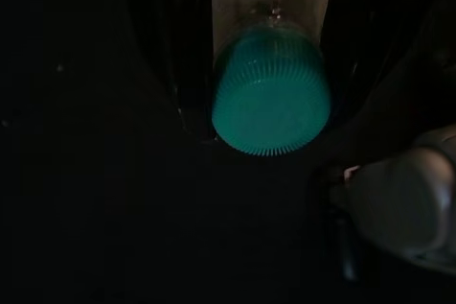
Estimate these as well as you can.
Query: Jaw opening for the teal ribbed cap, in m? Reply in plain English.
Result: 0.024 m wide.
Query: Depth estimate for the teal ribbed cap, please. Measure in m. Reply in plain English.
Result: Looks like 0.079 m.
